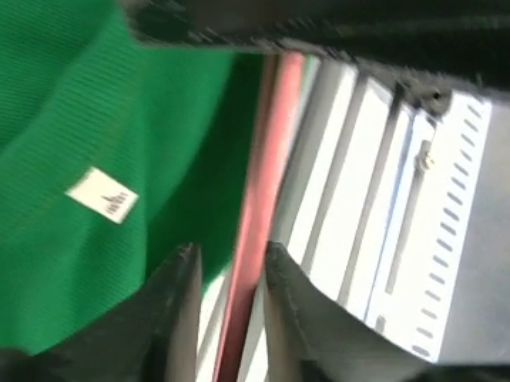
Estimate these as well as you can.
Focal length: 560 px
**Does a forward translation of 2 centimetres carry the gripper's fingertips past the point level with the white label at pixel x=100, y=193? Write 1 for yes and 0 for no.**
0

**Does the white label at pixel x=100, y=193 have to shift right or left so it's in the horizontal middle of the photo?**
right

